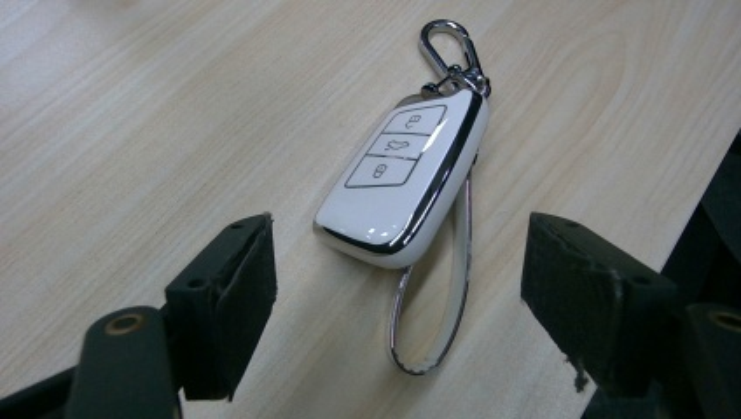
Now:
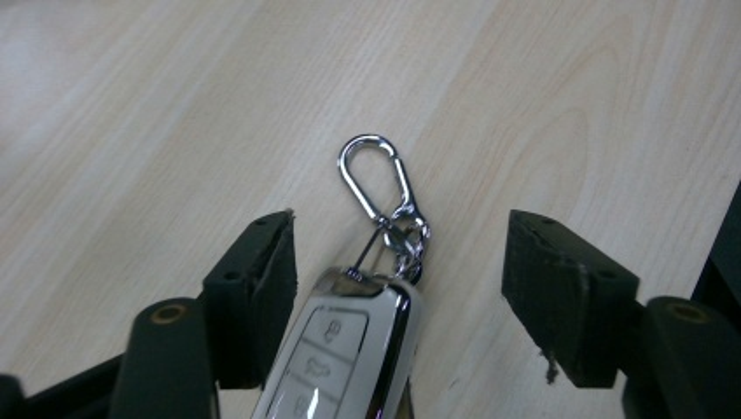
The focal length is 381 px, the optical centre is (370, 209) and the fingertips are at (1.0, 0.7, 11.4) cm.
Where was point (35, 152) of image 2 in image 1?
out of view
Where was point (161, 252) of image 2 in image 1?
[264, 78]
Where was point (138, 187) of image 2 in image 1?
[254, 32]
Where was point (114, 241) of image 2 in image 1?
[227, 65]
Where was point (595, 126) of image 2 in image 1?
[632, 45]
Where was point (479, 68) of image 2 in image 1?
out of view
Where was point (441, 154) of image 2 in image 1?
[502, 46]
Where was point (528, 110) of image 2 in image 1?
[577, 27]
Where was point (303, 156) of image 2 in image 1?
[391, 30]
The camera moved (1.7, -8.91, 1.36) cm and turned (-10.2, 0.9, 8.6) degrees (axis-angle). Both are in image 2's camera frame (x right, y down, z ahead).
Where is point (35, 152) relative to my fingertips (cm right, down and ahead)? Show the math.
Same point in image 1: out of view, so can't triangulate
Depth ≈ 13.6 cm
Right of the camera ≈ -12.1 cm
Down from the camera ≈ -2.1 cm
Offset = (right, down, depth) - fingertips = (-12.1, -2.1, 13.6) - (1.0, 0.7, 11.4) = (-13.1, -2.8, 2.2) cm
Between the fingers? no
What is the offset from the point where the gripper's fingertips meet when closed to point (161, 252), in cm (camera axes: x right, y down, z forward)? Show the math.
Same point in image 1: (264, 78)
Lens distortion: small
With the camera's turn undone = (264, 78) rotated by (10.2, -0.9, -8.6) degrees = (224, 16)
Shift in y = 16 - 252 = -236 px
Pixels from centre = 16 - 209 = -193 px
Depth = (focal length * move down - pixels from centre * move ahead) / shift = (381 * (-8.91) - (-193) * 1.36) / (-236) = (-3394.71 - (-262.48)) / (-236) = -3132.23 / (-236) = 13.3 cm
Right of the camera = (x - centre x) * depth / focal length = (161 - 370) * 13.3 / 381 = -7.3 cm
Down from the camera = (y - centre y) * depth / focal length = (252 - 209) * 13.3 / 381 = 1.5 cm
Offset = (right, down, depth) - fingertips = (-7.3, 1.5, 13.3) - (1.0, 0.7, 11.4) = (-8.3, 0.8, 1.9) cm
Between the fingers? no
